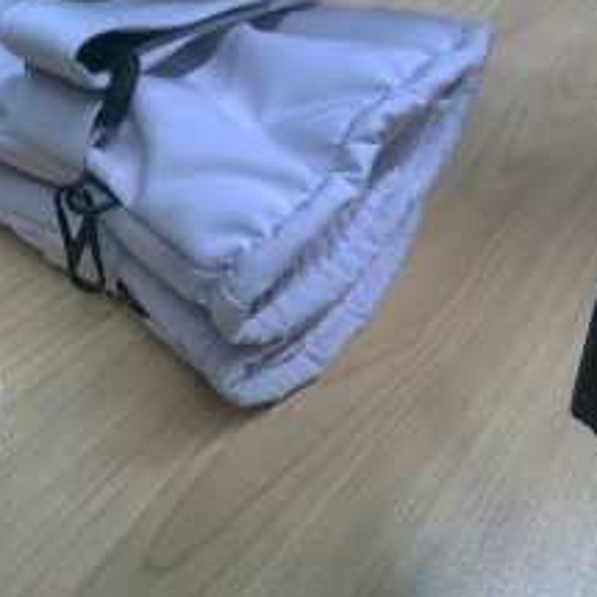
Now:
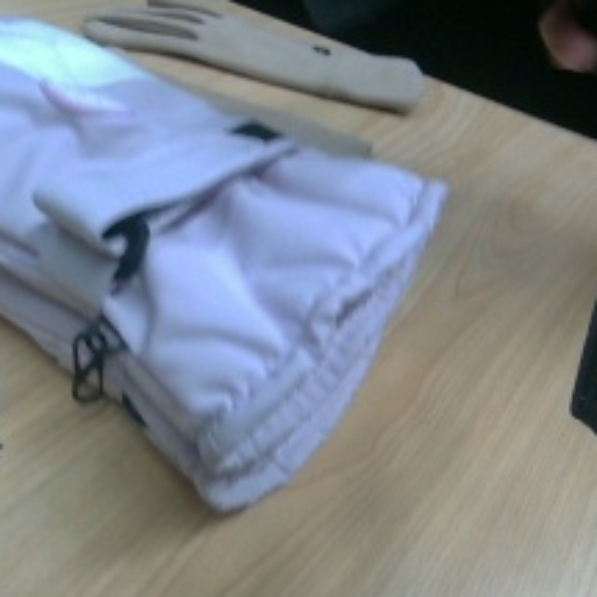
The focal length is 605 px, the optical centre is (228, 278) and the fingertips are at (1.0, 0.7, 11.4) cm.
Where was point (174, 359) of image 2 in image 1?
[175, 199]
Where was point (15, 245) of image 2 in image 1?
out of view
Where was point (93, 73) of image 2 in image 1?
out of view
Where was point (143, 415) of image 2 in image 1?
[142, 300]
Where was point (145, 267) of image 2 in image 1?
[135, 106]
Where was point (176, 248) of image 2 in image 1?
[174, 89]
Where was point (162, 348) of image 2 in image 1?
[159, 190]
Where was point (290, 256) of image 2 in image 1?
[313, 89]
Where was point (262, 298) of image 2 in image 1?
[282, 136]
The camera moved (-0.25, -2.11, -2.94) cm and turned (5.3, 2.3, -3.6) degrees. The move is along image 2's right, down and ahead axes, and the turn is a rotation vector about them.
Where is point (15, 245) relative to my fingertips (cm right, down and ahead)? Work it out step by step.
Match in image 1: out of view, so can't triangulate
Depth by eye ≈ 18.0 cm
Right of the camera = (x − centre x) × depth ÷ focal length = (15 − 228) × 18.0 ÷ 605 = -6.3 cm
Down from the camera = (y − centre y) × depth ÷ focal length = (245 − 278) × 18.0 ÷ 605 = -1.0 cm
From the fingertips = (right, down, depth) − fingertips = (-6.3, -1.0, 18.0) − (1.0, 0.7, 11.4) = (-7.3, -1.7, 6.6) cm
If I closed now, would that point be between the fingertips? no
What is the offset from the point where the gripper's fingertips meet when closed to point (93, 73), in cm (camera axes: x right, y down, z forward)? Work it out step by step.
Match in image 1: out of view, so can't triangulate
Depth by eye ≈ 22.9 cm
Right of the camera = (x − centre x) × depth ÷ focal length = (93 − 228) × 22.9 ÷ 605 = -5.1 cm
Down from the camera = (y − centre y) × depth ÷ focal length = (73 − 278) × 22.9 ÷ 605 = -7.8 cm
From the fingertips = (right, down, depth) − fingertips = (-5.1, -7.8, 22.9) − (1.0, 0.7, 11.4) = (-6.1, -8.5, 11.5) cm
If I closed now, would that point be between the fingertips? no
